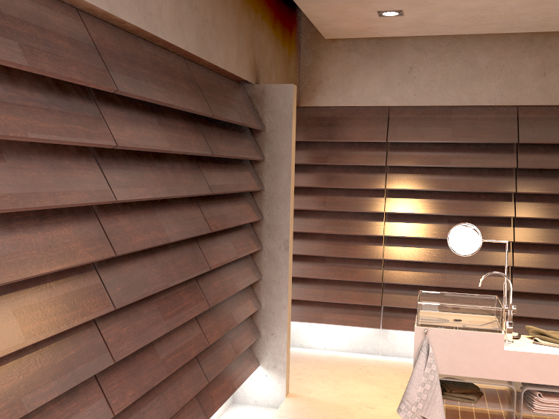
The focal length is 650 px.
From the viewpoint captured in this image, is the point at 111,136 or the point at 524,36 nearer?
the point at 111,136

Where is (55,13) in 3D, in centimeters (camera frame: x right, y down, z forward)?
(-71, -63, 205)

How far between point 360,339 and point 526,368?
7.93ft

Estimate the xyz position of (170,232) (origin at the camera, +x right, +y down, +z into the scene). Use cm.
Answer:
(-46, 10, 274)

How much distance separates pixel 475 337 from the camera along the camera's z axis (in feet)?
10.6

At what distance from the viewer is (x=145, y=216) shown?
259 centimetres

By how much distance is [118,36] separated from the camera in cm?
247

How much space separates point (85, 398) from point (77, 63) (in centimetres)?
111

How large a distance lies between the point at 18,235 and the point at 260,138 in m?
2.46

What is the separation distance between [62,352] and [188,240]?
3.79 ft

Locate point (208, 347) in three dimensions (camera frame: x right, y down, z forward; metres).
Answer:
(-0.37, 0.73, 3.42)

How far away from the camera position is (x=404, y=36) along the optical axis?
5201 millimetres

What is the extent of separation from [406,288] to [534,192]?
123 cm

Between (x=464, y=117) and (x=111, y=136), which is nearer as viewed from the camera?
(x=111, y=136)

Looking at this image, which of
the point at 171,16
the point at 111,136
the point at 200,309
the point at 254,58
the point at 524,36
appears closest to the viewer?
the point at 111,136

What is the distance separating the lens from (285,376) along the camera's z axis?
416cm

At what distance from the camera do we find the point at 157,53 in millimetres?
2819

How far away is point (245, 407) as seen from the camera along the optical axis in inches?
164

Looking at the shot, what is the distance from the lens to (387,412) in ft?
13.1

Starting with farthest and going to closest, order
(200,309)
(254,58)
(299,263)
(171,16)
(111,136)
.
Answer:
(299,263)
(254,58)
(200,309)
(171,16)
(111,136)

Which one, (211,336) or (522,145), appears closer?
(211,336)

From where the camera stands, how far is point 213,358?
3.41 metres

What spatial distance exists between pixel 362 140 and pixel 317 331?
168 centimetres
